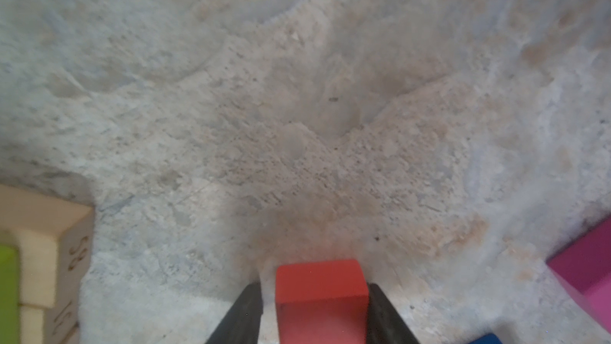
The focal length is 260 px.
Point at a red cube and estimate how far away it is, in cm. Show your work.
Pixel: (322, 291)
Endpoints: (277, 312), (366, 312)
Apparent size = 366 - 277 = 89 px
Physical size: about 2.8 cm
Distance from the camera = focal length * physical size / apparent size = 260 * 2.8 / 89 = 8.2 cm
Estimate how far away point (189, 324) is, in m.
0.099
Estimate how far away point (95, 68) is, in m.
0.068
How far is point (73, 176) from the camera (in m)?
0.076
